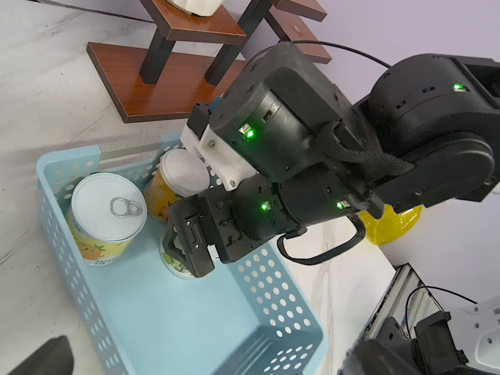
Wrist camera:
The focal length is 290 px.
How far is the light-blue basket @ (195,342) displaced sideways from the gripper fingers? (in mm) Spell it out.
Twenty-four millimetres to the left

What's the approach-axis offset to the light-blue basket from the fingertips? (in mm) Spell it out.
One hundred sixty-four millimetres

